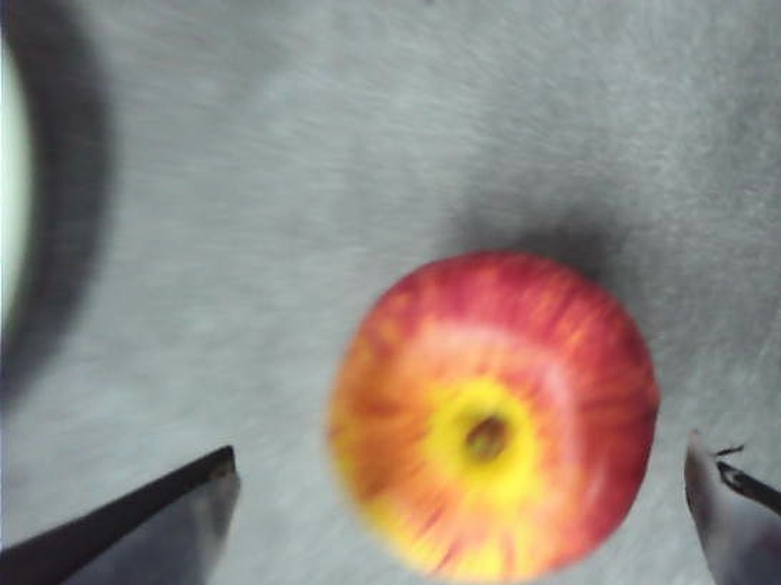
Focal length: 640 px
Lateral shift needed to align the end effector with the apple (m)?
right 0.005 meters
